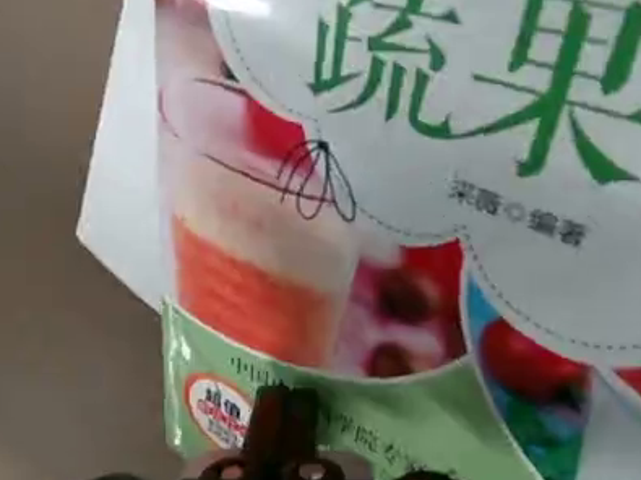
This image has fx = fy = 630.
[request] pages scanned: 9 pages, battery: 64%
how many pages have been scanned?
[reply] 9 pages
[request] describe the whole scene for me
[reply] A glossy cover with large green Chinese characters fills most of the view, tilted against a plain brownish-grey background. It shows a layered drink in a glass and some red fruit, with a green band along the bottom and a small black looped scribble near the glass. Dark gripper parts are visible at the bottom edge.
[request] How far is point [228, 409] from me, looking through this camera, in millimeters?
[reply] 170mm
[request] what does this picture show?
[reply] A tilted, glossy Chinese book cover with a layered drink and fruit printed on it, seen above a dark gripper.
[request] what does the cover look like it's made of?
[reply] It looks like glossy printed paper or card.
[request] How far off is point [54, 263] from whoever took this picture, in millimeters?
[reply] 297mm
